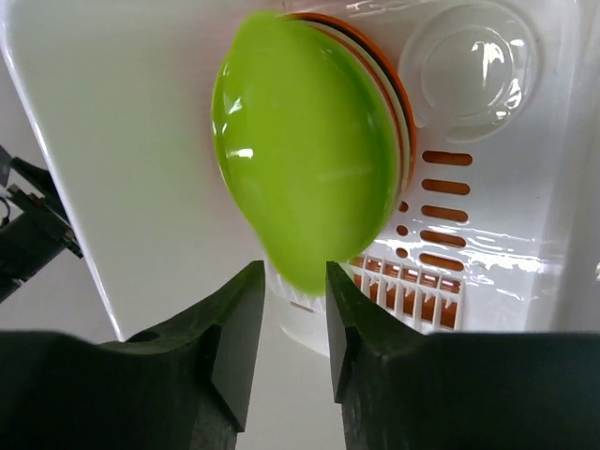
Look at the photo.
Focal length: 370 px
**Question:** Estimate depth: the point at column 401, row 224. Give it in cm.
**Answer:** 25.7

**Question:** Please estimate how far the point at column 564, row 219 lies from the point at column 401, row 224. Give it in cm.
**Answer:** 9.6

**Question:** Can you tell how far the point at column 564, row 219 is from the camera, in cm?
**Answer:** 19.3

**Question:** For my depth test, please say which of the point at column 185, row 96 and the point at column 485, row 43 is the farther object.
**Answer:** point at column 185, row 96

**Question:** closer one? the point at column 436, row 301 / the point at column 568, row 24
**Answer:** point at column 568, row 24

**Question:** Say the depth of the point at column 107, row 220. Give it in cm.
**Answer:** 24.2

